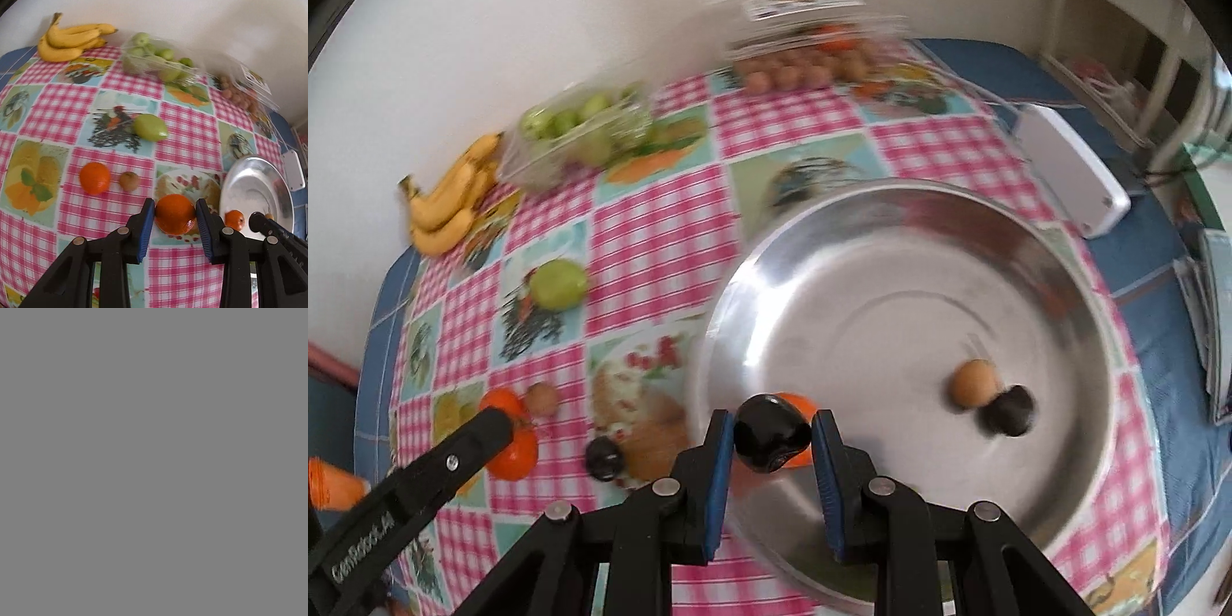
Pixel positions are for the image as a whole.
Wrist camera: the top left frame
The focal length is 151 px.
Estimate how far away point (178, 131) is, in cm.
26.3
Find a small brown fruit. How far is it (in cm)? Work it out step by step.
Position in the image: (129, 181)
Edge pixels: (119, 177), (138, 186)
Size in pixels = √((138 − 119)² + (186 − 177)²) = 21 px
Actual size ≈ 2.6 cm
Distance from the camera = focal length × actual size / size in pixels = 151 × 2.6 / 21 = 18.7 cm
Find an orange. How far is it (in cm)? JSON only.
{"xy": [174, 217], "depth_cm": 11.3}
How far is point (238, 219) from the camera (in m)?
0.20
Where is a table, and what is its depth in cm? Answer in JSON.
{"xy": [126, 97], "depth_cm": 24.9}
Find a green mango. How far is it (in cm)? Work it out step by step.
Position in the image: (149, 127)
Edge pixels: (145, 140), (156, 116)
Size in pixels = √((156 − 145)² + (140 − 116)²) = 26 px
Actual size ≈ 3.9 cm
Distance from the camera = focal length × actual size / size in pixels = 151 × 3.9 / 26 = 22.6 cm
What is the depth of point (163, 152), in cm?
23.6
